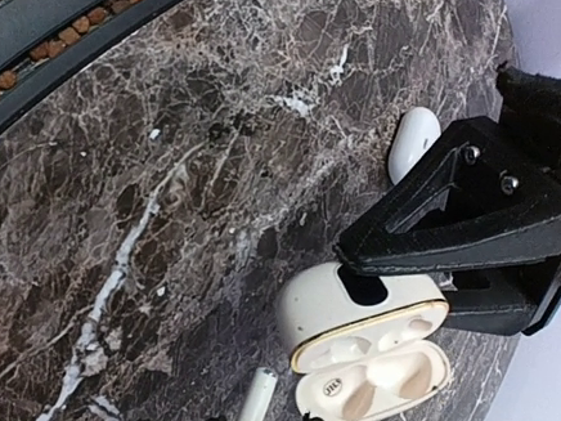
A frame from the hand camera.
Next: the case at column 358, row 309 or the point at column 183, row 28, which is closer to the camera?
Looks like the case at column 358, row 309.
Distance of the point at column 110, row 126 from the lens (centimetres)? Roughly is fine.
I'd say 17 cm.
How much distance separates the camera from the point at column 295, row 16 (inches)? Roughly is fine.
It's 9 in away.
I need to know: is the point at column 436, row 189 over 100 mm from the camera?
yes
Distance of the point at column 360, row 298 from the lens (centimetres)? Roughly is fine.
Its depth is about 13 cm.
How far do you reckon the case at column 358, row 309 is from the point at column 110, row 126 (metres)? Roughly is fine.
0.12 m or so.
